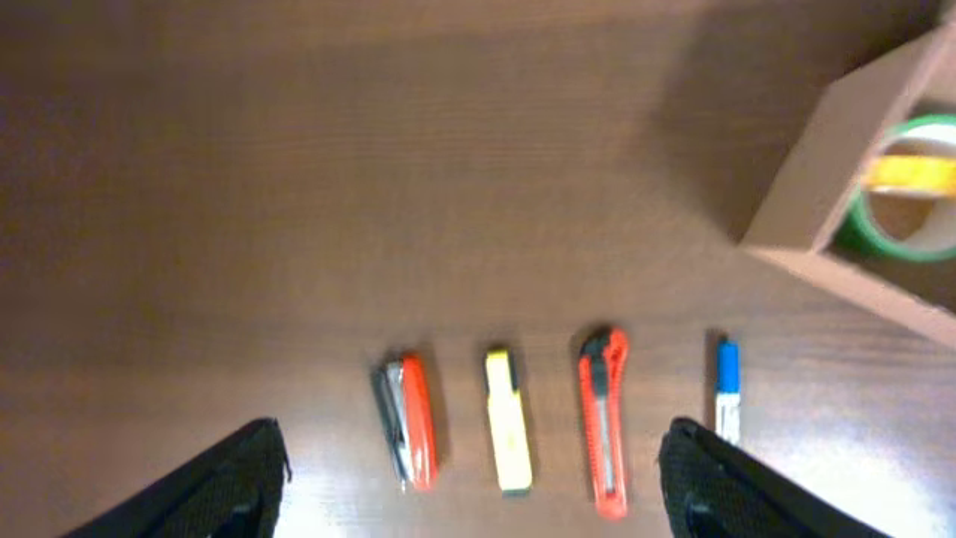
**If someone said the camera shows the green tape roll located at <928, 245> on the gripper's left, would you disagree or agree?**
disagree

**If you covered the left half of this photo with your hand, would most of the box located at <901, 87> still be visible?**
yes

